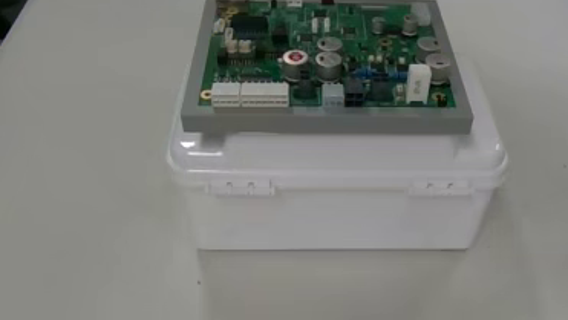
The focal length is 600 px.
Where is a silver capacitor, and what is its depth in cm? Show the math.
Pixel: (325, 65)
Edge pixels: (328, 52), (328, 81)
Span in pixels = 81 − 52 = 29 px
True span ≈ 2.1 cm
Depth = focal length × true span ÷ span in pixels = 600 × 2.1 ÷ 29 = 43.4 cm
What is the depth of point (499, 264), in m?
0.525
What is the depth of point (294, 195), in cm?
45.0
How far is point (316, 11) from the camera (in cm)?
48.2
